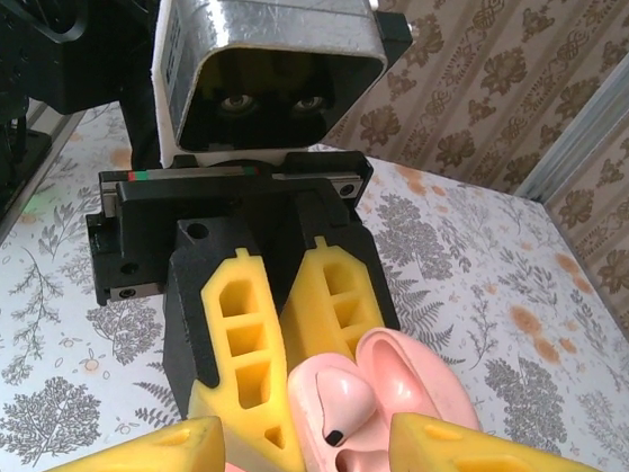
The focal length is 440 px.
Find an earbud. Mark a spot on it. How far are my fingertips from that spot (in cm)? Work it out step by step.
Where the fingertips would meet: at (308, 435), depth ≈ 9.3 cm
Earbud: at (348, 400), depth ≈ 10.7 cm
Ahead = object depth - fingertip depth = 10.7 - 9.3 = 1.4 cm
Right of the fingertips ≈ 1.0 cm
Down from the fingertips ≈ -0.3 cm
Distance = sqrt(ahead^2 + right^2 + down^2) = sqrt(1.4^2 + 1.0^2 + (-0.3)^2) = 1.7 cm
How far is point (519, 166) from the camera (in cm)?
77.8
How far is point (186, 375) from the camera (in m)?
0.12
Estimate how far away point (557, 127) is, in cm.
72.4
